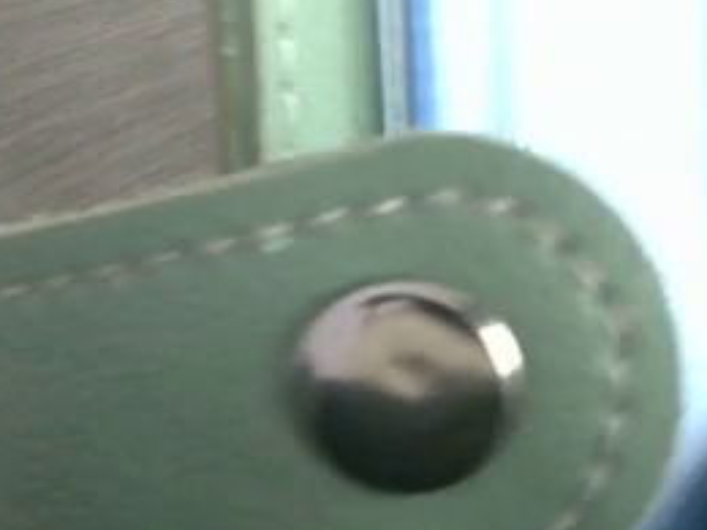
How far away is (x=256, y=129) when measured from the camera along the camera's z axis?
0.241 ft

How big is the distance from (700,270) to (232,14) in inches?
2.66

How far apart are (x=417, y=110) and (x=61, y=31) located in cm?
29.6

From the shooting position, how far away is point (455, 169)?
5.8 cm

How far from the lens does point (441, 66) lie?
7.9 centimetres

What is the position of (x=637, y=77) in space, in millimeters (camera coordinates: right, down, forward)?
(27, -18, 109)

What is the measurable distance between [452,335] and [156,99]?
1.073 ft

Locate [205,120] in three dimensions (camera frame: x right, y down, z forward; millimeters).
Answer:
(-44, -45, 386)

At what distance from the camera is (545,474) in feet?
0.190

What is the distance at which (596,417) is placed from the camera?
5.7 cm

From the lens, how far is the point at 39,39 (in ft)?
1.149

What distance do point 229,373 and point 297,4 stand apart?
0.024 metres

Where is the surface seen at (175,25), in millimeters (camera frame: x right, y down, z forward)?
(-53, -75, 391)

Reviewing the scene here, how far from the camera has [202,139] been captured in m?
0.384

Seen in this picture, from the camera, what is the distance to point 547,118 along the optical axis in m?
0.092

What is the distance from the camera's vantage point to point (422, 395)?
0.059 m

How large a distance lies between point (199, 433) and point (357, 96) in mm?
25

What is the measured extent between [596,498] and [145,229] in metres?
0.027
